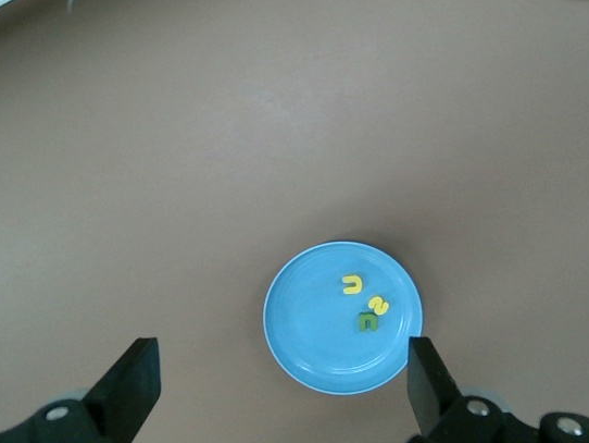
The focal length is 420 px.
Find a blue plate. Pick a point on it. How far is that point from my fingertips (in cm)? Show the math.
Where the fingertips would meet: at (285, 346), depth ≈ 16.4 cm
Blue plate: at (322, 336), depth ≈ 54.5 cm
Ahead = object depth − fingertip depth = 54.5 − 16.4 = 38.1 cm
Right of the fingertips ≈ 2.4 cm
Down from the fingertips ≈ 13.2 cm
Distance = √(ahead² + right² + down²) = √(38.1² + 2.4² + 13.2²) = 40.4 cm
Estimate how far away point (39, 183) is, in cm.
54.4
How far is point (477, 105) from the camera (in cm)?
51.8
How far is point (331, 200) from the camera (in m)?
0.535
